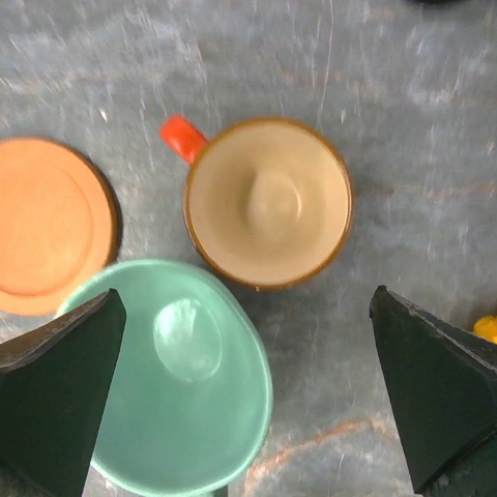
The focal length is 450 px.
[request] If this photo were flipped top-to-bottom, would the brown cup at <267, 196> appear to the left or right of the teal cup at <187, 409>?
[a] left [b] right
[reply] [b]
[request] If the photo were read like a map with north at the top, which of the brown cup at <267, 196> or the teal cup at <187, 409> would be further south?
[a] the teal cup [b] the brown cup
[reply] [a]
[request] In the camera's view, should the gripper head right or left to get from the brown cup at <267, 196> to the teal cup at <187, 409>?
[a] left [b] right
[reply] [a]
[request] If each object's y is its pixel distance from the top edge of the image, which is nearer zero, the brown cup at <267, 196> or the teal cup at <187, 409>?
[a] the brown cup [b] the teal cup
[reply] [a]
